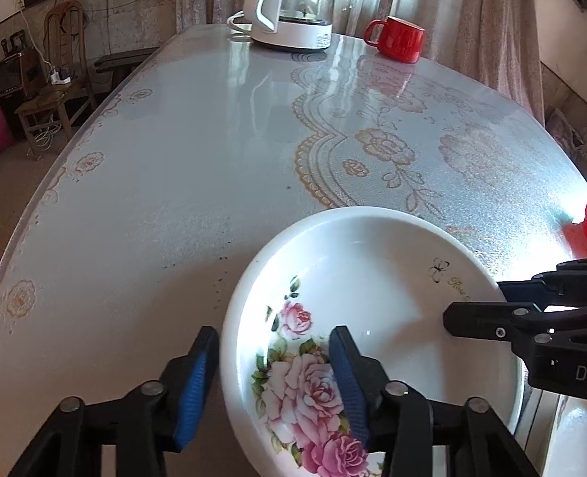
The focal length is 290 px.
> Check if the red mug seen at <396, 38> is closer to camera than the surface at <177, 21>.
yes
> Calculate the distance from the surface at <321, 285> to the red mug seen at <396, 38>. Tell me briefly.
approx 53.8 centimeters
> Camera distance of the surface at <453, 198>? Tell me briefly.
It's 21.9 centimeters away.
